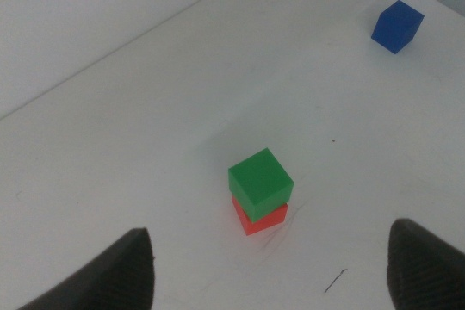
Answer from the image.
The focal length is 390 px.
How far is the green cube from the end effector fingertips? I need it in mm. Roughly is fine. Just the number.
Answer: 288
